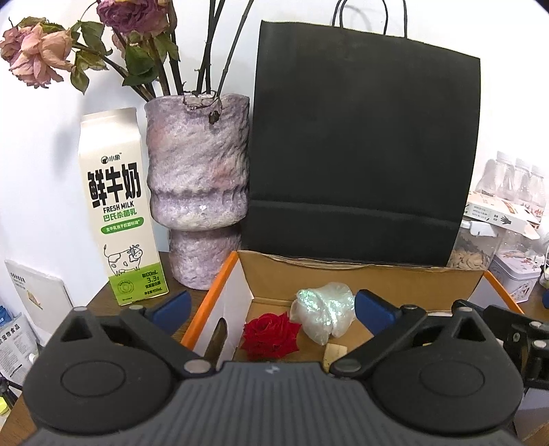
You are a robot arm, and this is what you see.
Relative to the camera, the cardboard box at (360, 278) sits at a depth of 0.28 metres.
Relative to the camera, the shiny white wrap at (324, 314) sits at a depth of 0.23 metres.
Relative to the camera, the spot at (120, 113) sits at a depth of 0.23 metres.
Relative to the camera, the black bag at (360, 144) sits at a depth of 0.24 metres.
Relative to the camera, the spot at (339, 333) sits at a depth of 0.23 metres.
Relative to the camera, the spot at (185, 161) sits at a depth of 0.24 metres.
